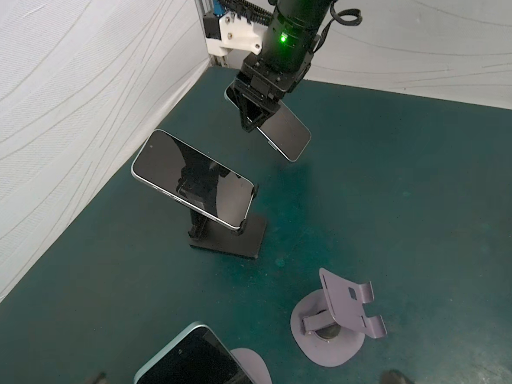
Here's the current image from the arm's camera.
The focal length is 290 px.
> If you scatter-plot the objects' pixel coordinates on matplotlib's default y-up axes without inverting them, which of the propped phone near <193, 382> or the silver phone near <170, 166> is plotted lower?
the silver phone
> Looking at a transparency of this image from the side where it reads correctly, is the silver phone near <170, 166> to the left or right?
left
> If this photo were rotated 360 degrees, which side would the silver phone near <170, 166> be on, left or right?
left
